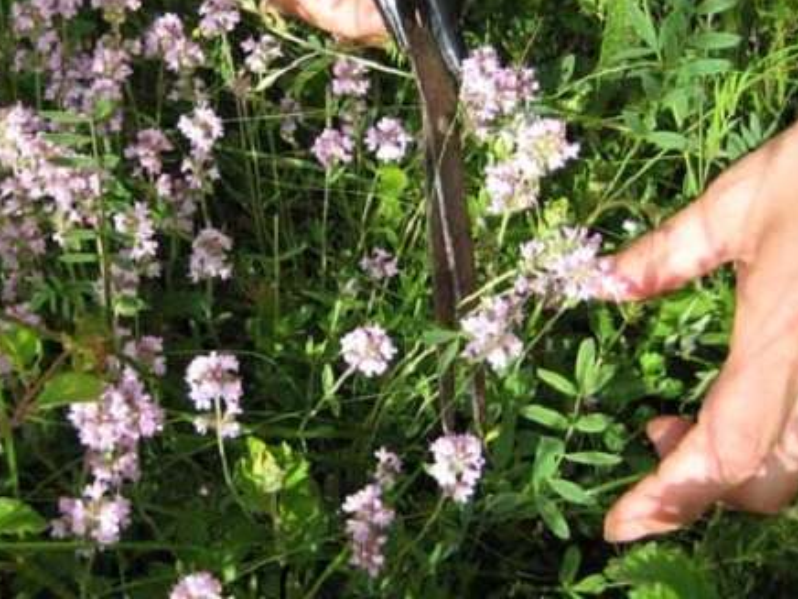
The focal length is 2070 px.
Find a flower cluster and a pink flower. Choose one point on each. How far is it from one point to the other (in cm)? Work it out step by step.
Flower cluster: at (112, 446), depth ≈ 61.3 cm
Pink flower: at (566, 268), depth ≈ 63.3 cm
Difference in the image plane ≈ 14.7 cm
Depth difference = 63.3 - 61.3 = 2.0 cm
Distance = √(difference in the image plane² + depth difference²) = √(14.7² + 2.0²) = 14.8 cm
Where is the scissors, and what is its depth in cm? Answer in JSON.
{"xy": [427, 54], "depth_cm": 66.6}
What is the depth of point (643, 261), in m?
0.66
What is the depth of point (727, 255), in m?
0.67
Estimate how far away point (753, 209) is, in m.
0.66
